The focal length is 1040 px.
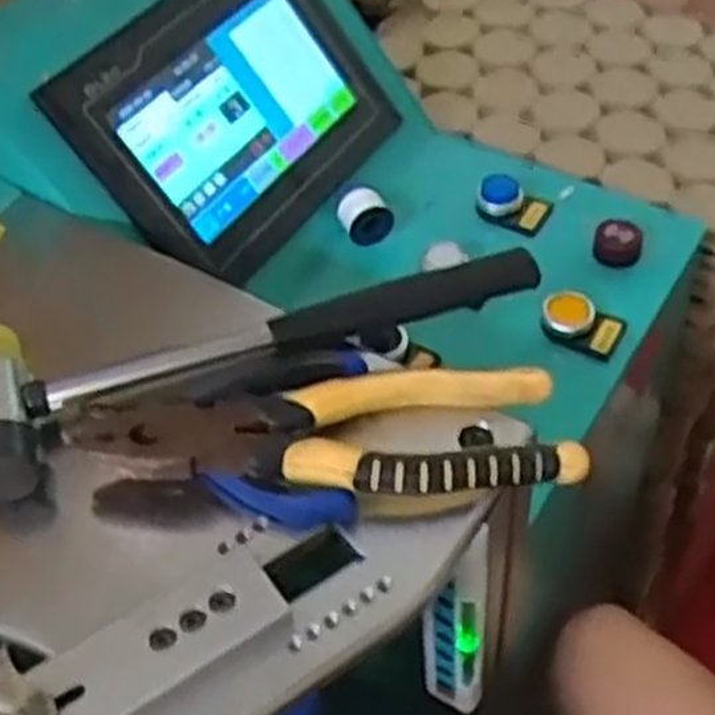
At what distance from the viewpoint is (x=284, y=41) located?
63.7cm

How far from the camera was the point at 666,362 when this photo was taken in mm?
771

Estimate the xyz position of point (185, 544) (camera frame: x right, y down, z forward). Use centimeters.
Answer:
(-7.2, 7.8, 44.1)

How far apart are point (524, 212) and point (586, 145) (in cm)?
10.3

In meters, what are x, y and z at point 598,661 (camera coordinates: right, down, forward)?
(0.147, 0.184, 0.630)

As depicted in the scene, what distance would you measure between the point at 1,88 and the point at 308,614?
31.8cm

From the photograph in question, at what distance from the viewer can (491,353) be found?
0.579 m

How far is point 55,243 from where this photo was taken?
1.785 feet

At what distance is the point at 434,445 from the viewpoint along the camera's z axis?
0.448 metres

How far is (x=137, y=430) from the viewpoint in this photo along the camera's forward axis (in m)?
0.416

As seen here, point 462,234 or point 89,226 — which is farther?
point 462,234

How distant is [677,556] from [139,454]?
105.4 cm

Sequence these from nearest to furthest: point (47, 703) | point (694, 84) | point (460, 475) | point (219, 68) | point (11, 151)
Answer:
point (47, 703)
point (460, 475)
point (11, 151)
point (219, 68)
point (694, 84)

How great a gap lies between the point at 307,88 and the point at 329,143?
38 millimetres

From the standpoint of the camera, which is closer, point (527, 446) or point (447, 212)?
point (527, 446)

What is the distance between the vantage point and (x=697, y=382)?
769mm

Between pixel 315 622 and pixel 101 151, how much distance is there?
289 millimetres

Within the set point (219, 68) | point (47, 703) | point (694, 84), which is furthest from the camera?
point (694, 84)

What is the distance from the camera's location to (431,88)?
0.776 meters

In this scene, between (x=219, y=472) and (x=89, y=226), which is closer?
(x=219, y=472)

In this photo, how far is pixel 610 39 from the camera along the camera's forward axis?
78.2 centimetres

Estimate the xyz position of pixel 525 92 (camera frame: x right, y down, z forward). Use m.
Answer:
(0.126, -0.198, 0.768)

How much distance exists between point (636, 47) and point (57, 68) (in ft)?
1.473
